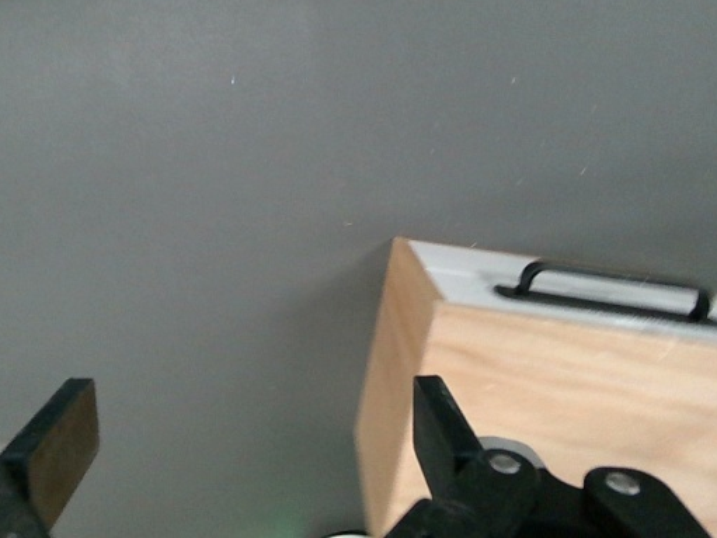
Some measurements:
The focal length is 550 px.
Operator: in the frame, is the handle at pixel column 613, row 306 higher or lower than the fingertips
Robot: The handle at pixel column 613, row 306 is higher in the frame.
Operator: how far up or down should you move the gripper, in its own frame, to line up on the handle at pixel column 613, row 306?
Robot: Move 53 mm down.
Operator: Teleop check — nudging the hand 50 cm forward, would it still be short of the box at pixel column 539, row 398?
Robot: nope
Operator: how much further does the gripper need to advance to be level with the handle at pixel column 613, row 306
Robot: 307 mm or so.
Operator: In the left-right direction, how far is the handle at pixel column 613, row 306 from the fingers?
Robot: 294 mm to the right, approximately.
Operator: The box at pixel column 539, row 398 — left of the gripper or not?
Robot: nope
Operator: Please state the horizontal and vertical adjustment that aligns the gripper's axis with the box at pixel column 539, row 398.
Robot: It's 209 mm to the right and 114 mm down.
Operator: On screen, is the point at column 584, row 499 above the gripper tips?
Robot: Nope.
